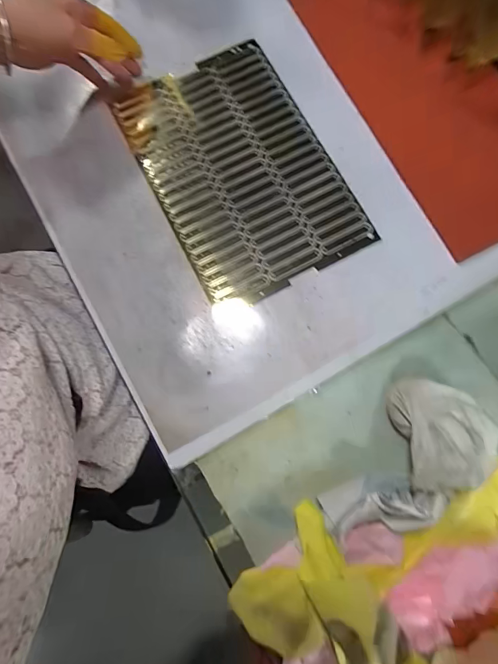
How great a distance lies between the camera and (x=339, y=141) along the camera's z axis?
0.42 metres

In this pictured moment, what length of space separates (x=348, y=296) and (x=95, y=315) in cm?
25.9

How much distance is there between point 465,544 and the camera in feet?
1.01

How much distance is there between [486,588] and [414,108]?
50.2 centimetres

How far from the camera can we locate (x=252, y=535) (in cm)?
33.6

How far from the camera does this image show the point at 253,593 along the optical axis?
1.043 ft

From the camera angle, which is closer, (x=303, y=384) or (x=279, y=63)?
(x=303, y=384)

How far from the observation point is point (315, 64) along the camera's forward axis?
437mm

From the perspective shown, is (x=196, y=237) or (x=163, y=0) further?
(x=163, y=0)

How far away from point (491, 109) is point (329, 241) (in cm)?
24.1

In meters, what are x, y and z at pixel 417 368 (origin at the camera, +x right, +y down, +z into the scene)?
(0.170, 0.037, 0.363)

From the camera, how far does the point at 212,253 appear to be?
38.2cm

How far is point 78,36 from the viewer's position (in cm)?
33.6

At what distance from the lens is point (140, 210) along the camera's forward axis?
392mm

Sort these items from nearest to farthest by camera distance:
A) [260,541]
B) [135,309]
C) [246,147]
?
[260,541]
[135,309]
[246,147]

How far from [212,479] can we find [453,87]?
506mm

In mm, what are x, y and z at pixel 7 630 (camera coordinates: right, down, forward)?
(-115, 143, 173)

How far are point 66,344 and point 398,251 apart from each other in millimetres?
372

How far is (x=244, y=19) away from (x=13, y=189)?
0.88 m

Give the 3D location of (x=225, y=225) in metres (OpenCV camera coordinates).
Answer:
(-0.025, -0.114, 0.387)

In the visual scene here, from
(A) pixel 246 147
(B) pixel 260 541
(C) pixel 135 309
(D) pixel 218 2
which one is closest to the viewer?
(B) pixel 260 541

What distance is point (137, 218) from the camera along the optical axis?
39.1cm

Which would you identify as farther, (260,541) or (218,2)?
(218,2)
